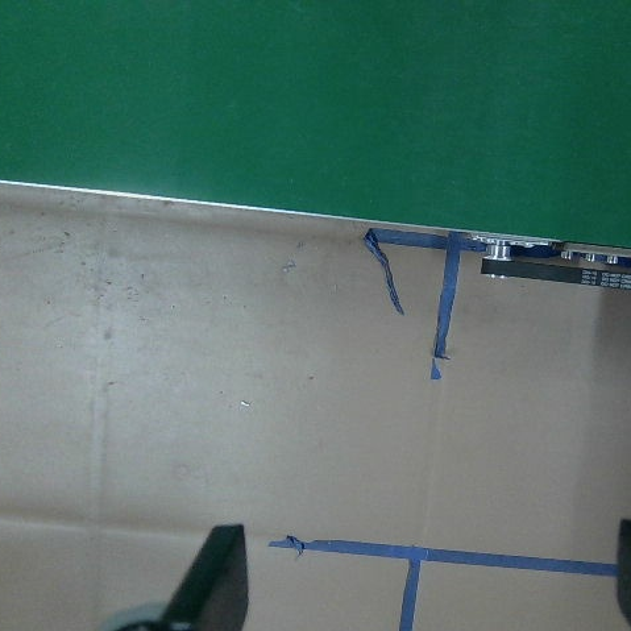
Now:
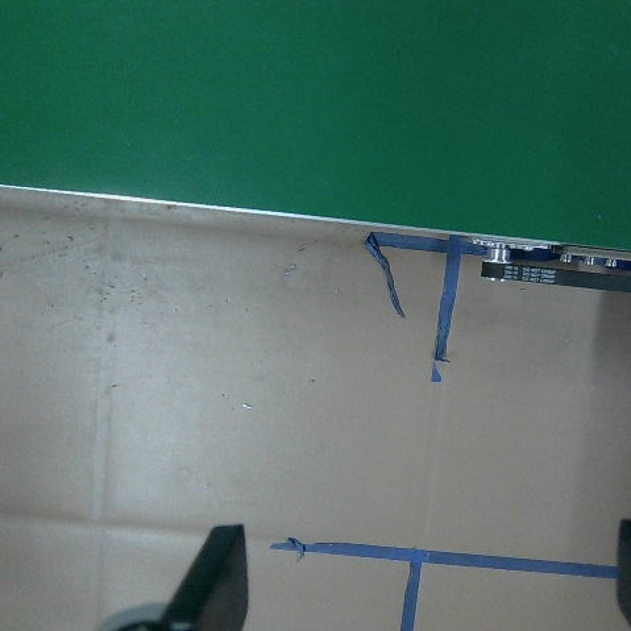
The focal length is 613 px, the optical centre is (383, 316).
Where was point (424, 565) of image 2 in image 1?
[423, 563]
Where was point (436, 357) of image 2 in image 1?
[435, 354]
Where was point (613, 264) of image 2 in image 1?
[614, 261]
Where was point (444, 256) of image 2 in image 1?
[444, 252]
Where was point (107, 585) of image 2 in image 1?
[105, 583]
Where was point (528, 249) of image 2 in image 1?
[529, 246]
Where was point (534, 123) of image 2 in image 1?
[534, 118]
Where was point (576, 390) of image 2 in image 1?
[576, 388]
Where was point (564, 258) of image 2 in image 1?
[564, 255]
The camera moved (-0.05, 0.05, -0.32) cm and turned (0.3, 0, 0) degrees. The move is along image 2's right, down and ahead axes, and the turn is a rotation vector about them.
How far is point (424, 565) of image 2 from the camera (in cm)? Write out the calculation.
In image 1: (423, 563)
Lens distortion: small
Corrected for the turn = (423, 563) rotated by (-0.3, 0, 0) degrees = (423, 567)
Disparity in y = 567 − 565 = 2 px, too small to triangulate
Depth ≈ 47.6 cm
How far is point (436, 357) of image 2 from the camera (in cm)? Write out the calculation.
In image 1: (435, 354)
Lens distortion: small
Corrected for the turn = (435, 354) rotated by (-0.3, 0, 0) degrees = (435, 357)
Disparity in x = 435 − 436 = -1 px, too small to triangulate
Depth ≈ 45.7 cm
